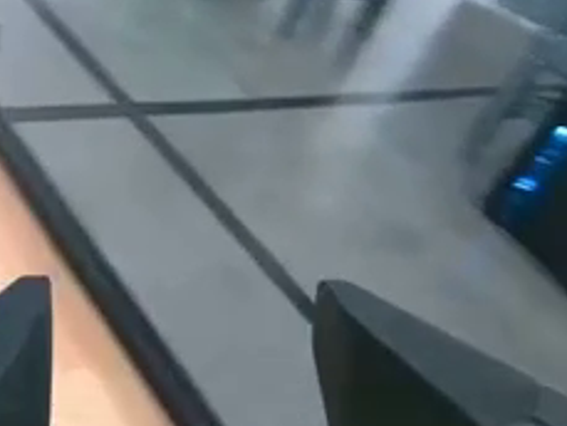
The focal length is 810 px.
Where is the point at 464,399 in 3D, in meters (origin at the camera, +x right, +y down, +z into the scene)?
(0.015, 0.017, 0.076)

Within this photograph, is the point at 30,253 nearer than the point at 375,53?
Yes

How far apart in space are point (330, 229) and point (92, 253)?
6.841 feet

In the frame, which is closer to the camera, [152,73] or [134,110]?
[134,110]

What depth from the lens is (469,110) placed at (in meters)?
4.036

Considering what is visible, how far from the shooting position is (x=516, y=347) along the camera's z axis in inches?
102.12

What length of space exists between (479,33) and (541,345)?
9.436 ft

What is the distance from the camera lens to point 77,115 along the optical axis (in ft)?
8.136

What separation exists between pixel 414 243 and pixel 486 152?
1.031 meters

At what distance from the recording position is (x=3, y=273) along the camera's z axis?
53.9cm

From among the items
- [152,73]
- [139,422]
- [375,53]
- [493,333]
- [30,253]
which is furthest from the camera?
[375,53]

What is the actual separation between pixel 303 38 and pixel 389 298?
1790 millimetres

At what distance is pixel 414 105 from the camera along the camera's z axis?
3.818 meters

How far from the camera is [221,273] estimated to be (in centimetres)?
219.5

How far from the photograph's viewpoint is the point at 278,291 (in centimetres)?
225.8

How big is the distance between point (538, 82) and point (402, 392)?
373.3cm

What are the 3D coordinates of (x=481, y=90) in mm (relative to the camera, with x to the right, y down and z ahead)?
(969, -631, 4342)

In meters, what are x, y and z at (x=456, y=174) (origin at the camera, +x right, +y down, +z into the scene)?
(0.663, -0.159, 3.406)

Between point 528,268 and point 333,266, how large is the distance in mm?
897

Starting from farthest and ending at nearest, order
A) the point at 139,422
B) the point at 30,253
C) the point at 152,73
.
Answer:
the point at 152,73
the point at 30,253
the point at 139,422

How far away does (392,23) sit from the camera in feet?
15.090

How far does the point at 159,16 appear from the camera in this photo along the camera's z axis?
3372 mm
